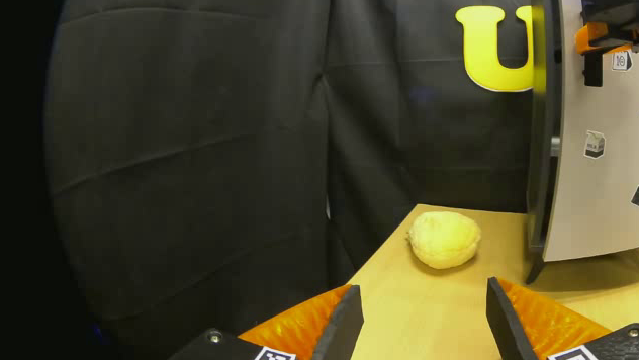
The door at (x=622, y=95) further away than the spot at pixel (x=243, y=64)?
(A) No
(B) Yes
A
